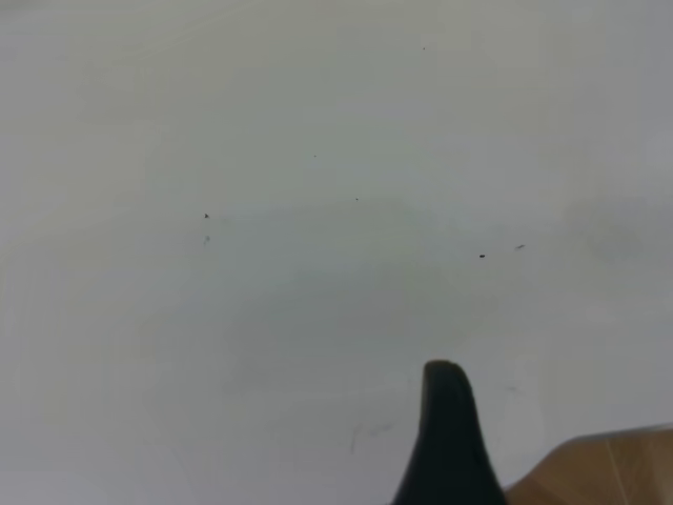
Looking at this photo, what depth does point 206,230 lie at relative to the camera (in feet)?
1.63

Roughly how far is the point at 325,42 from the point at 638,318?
13.66 inches

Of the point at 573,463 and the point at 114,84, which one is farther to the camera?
the point at 114,84

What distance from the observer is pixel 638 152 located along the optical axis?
0.50 meters

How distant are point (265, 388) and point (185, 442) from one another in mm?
61

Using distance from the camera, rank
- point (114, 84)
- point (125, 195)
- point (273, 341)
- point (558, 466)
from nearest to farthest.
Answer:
1. point (558, 466)
2. point (273, 341)
3. point (125, 195)
4. point (114, 84)

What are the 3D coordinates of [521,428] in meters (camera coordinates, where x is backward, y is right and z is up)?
(-0.414, 0.113, -0.108)

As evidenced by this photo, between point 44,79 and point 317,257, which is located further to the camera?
point 44,79

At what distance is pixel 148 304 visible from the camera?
472 millimetres

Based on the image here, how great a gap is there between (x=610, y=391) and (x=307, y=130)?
302 mm

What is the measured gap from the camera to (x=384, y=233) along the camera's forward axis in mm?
486

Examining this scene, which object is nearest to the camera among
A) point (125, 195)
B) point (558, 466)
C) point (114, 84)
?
point (558, 466)

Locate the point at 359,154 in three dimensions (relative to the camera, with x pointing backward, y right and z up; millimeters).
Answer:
(-520, 12, 86)

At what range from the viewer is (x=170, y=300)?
473 mm

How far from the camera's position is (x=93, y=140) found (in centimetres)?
54.6

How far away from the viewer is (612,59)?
0.54 m

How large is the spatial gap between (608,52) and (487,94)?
0.364ft

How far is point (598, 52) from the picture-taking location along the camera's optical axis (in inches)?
21.61

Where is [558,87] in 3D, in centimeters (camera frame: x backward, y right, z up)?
(-53.5, 17.7, 14.2)

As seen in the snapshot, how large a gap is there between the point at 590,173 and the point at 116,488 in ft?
1.32

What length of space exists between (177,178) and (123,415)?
0.19m

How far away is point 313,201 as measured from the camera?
1.651 feet

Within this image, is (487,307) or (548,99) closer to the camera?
(487,307)
